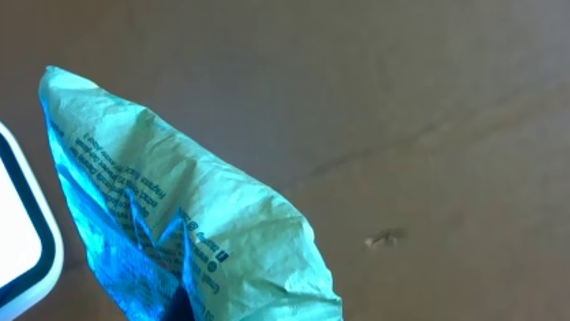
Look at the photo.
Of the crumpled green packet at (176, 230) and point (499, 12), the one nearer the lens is the crumpled green packet at (176, 230).
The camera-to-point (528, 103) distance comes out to 9 inches.
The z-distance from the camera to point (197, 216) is 3 inches.
